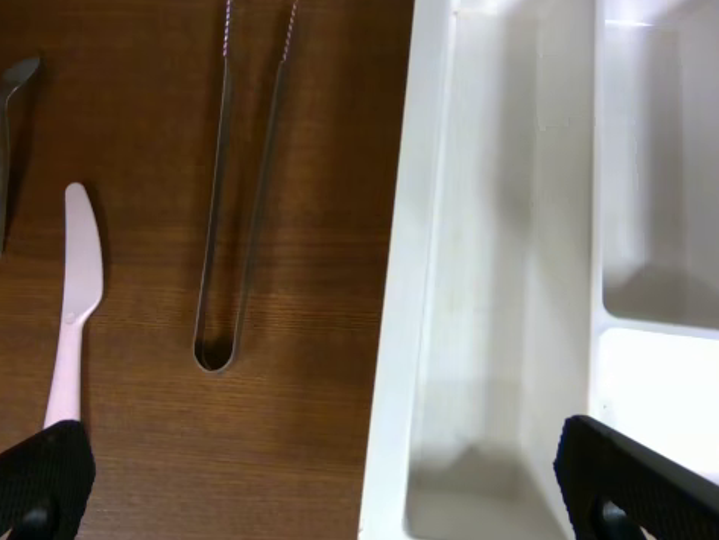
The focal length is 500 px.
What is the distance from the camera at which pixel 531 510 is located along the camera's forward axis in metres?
0.239

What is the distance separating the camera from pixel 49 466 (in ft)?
0.257

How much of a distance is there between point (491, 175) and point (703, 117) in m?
0.120

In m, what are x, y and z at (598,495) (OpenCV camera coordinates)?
(0.040, 0.038, 0.085)

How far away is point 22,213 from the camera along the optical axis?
10.79 inches

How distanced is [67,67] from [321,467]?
0.930 feet

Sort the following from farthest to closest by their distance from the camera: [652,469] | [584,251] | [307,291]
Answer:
1. [307,291]
2. [584,251]
3. [652,469]

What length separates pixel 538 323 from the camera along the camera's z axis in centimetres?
26.5

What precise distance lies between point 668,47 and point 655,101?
0.122 ft

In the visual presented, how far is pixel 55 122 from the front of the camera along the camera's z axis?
0.287 m

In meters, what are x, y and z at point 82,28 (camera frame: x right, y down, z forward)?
(-0.177, -0.155, 0.302)

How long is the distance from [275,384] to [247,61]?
194 millimetres

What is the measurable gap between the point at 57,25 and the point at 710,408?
0.437 m

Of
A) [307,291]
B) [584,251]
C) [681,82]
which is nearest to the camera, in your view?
[584,251]

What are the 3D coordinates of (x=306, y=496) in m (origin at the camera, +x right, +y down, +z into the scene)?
(-0.027, 0.114, 0.247)

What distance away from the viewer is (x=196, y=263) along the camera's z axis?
0.889ft

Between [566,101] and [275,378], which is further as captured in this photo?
[566,101]

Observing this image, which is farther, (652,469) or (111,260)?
(111,260)

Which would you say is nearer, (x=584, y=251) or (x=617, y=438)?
(x=617, y=438)

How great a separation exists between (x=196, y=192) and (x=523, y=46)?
0.706 ft

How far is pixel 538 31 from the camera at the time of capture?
306 mm

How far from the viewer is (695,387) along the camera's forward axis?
0.842 ft

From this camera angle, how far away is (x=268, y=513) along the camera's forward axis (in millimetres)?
244
